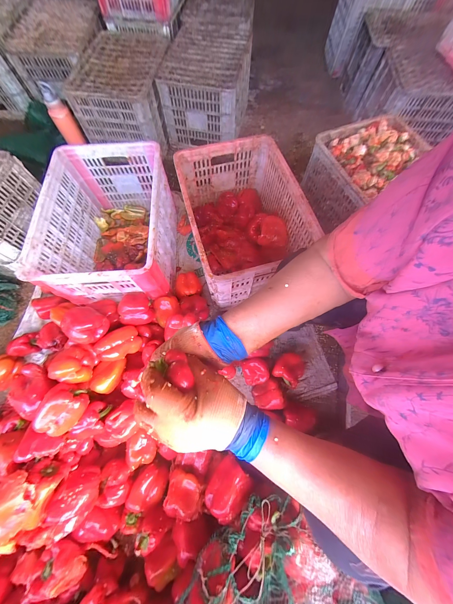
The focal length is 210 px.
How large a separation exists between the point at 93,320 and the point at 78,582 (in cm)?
60.2

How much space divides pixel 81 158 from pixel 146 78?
0.444m

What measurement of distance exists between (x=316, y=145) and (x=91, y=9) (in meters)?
1.266

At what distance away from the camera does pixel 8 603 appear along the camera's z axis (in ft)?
1.492

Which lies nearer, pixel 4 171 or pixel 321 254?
pixel 321 254

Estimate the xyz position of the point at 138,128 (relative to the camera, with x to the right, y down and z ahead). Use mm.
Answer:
(-382, -751, 918)

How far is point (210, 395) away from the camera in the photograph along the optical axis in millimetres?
238

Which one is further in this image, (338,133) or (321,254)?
(338,133)

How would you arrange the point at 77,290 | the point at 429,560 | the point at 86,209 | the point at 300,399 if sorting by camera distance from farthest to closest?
the point at 86,209 > the point at 300,399 > the point at 77,290 > the point at 429,560

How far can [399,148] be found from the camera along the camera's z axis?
777mm

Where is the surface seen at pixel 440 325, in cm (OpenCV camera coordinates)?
(18.0, 2.0, 17.8)

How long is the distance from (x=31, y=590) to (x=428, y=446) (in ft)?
2.681

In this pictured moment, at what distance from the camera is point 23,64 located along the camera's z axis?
0.931 metres

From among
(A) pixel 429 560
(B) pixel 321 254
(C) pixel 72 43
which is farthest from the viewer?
(C) pixel 72 43

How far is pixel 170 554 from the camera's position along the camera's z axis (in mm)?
536

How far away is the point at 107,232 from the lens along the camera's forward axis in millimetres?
894

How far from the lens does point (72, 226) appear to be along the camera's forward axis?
0.757 m

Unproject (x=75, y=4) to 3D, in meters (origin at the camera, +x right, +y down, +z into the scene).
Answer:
(-0.722, -1.427, 1.019)

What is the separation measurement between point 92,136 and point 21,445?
120.6 centimetres

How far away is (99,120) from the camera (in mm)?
906

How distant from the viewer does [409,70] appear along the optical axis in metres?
0.964

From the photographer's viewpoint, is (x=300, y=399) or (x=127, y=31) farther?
(x=127, y=31)

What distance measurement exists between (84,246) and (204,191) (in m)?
0.521
